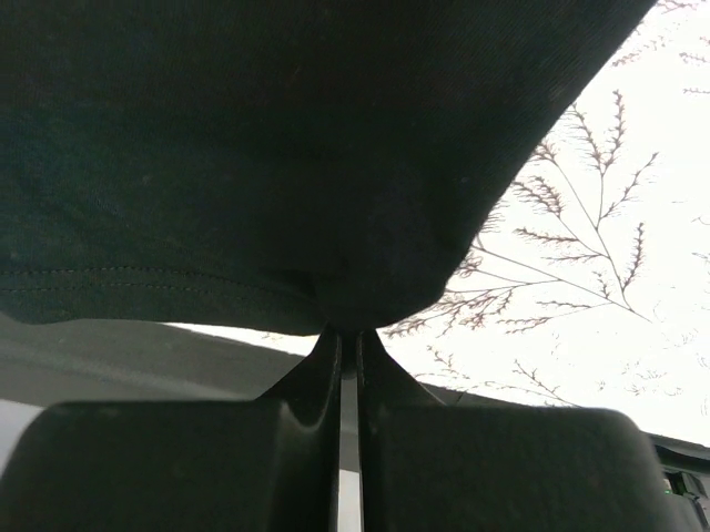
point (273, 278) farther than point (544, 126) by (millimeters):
43
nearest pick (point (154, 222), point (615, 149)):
point (615, 149)
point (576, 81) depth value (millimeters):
87
